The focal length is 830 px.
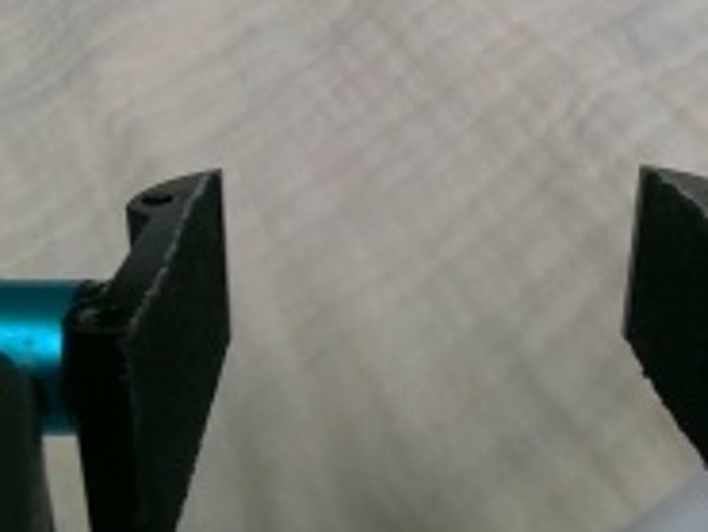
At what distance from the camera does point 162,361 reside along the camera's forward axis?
79 millimetres

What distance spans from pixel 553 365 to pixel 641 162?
0.153 feet

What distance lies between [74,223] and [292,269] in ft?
0.16

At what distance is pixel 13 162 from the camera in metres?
0.18

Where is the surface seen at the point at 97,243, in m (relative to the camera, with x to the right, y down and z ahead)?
(-0.052, -0.005, 0.167)

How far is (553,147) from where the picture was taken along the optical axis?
6.52 inches

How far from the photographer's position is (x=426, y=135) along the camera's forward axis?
0.17m

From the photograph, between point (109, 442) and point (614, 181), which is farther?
point (614, 181)

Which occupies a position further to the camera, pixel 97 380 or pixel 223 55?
pixel 223 55

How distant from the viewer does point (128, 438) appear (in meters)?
0.07

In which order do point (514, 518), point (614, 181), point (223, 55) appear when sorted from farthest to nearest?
1. point (223, 55)
2. point (614, 181)
3. point (514, 518)

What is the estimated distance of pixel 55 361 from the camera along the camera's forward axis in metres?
0.07

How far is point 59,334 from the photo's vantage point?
76 millimetres

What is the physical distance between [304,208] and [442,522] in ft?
0.21

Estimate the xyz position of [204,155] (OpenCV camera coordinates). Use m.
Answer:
(-0.032, -0.024, 0.175)

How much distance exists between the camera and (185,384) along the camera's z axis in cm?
8.6

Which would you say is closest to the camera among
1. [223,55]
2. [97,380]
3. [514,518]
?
[97,380]

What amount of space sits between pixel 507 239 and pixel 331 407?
0.04 m

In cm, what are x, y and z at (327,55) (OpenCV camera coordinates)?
(-0.6, -4.8, 18.6)

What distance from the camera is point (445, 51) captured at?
18.2 cm

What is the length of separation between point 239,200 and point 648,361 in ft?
0.30

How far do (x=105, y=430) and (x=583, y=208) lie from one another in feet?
0.36

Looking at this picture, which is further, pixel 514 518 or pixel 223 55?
pixel 223 55
